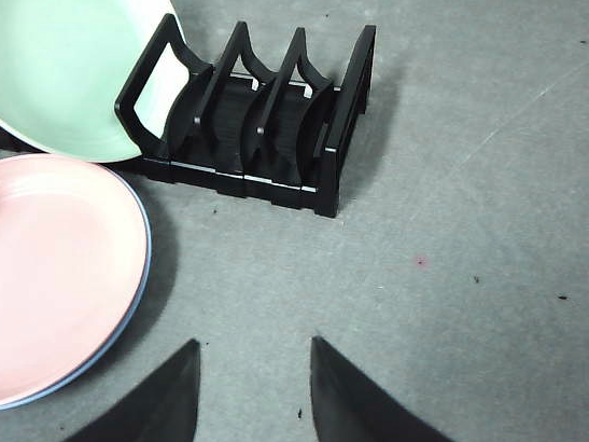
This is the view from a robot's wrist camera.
Would it be wrong to say the part of the pink plate at 25,250 is in the right half of the picture? Answer in JSON.
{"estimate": "yes"}
If one arm comes in from the left edge of the photo and another from the right, which arm is farther from the pink plate at 25,250, left or right? Answer in JSON.
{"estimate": "right"}
